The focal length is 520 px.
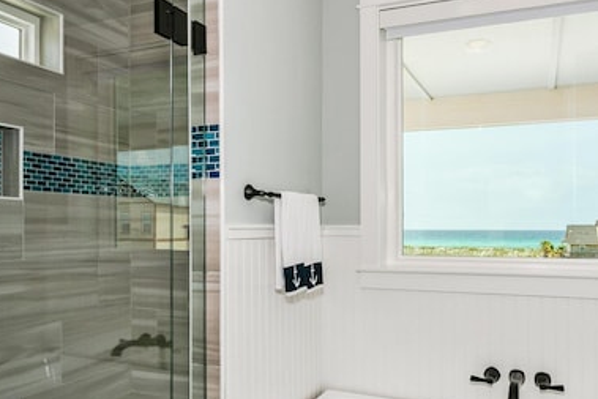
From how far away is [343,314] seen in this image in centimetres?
237

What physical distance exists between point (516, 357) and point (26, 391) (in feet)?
5.60

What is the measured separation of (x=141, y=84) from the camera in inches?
63.5

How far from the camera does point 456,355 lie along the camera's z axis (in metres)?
2.12

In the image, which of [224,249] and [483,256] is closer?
[224,249]

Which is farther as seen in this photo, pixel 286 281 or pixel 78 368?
pixel 286 281

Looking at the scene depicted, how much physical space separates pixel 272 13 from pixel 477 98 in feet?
3.09

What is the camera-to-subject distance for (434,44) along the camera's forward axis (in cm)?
237

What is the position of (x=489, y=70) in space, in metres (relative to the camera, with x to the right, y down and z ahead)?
(0.84, -0.57, 2.26)

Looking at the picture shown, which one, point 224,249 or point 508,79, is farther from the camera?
point 508,79

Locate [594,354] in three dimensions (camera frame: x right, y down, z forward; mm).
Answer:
(1164, 607, 1875)

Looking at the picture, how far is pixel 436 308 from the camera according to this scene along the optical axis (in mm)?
2185

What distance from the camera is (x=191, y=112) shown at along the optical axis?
5.77 ft

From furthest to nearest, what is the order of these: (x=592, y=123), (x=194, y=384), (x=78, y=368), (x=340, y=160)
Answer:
(x=340, y=160)
(x=592, y=123)
(x=194, y=384)
(x=78, y=368)

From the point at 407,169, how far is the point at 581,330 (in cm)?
103

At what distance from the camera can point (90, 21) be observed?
4.88ft

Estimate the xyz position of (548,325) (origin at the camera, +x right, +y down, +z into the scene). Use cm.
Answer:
(101, 51, 196)

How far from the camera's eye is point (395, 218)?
2.37 m

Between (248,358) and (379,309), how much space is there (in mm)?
718

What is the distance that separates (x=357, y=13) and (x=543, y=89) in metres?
0.89

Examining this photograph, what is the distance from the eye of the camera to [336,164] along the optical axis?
2433 mm

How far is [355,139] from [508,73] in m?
0.72

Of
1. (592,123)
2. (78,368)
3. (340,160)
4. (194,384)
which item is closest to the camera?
(78,368)
